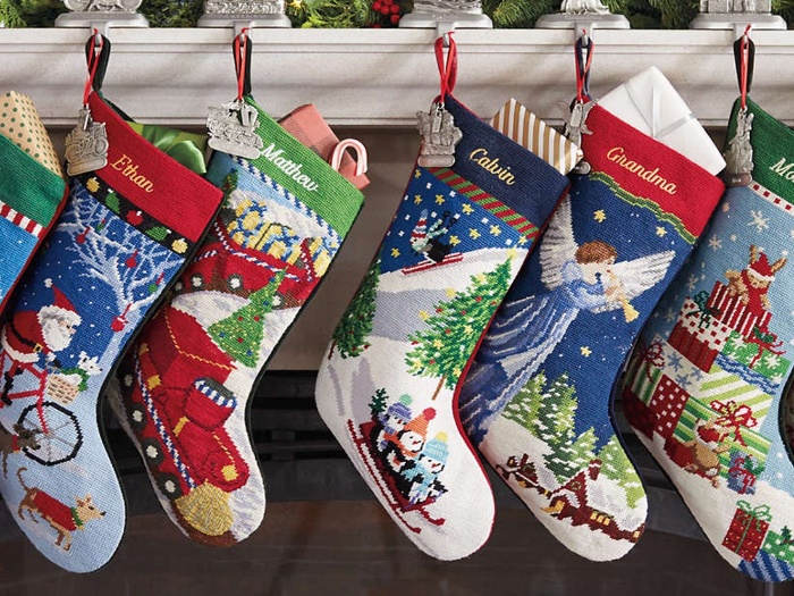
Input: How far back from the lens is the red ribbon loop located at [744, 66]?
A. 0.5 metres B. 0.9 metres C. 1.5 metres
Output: C
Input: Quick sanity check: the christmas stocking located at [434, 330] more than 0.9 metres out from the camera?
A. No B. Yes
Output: B
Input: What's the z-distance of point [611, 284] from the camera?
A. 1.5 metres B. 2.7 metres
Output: A
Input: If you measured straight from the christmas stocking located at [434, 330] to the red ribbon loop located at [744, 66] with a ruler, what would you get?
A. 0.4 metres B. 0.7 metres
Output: A
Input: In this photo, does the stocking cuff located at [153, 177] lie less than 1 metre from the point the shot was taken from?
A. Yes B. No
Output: B
